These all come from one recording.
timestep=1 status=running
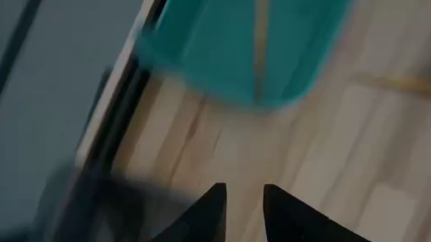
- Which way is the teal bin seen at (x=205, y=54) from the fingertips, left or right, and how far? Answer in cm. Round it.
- 3 centimeters to the left, more or less.
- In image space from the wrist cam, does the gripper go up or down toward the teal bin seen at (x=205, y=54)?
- Up in the wrist-cam view.
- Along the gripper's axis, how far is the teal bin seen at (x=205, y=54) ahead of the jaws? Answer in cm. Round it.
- 20 centimeters along the approach axis.
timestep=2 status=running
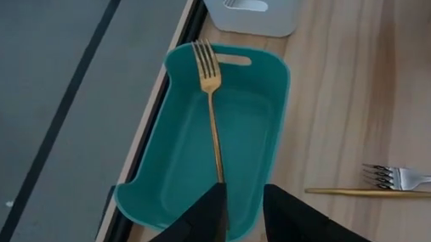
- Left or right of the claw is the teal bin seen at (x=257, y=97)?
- right
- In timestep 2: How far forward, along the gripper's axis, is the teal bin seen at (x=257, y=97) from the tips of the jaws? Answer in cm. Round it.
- 26 centimeters or so.
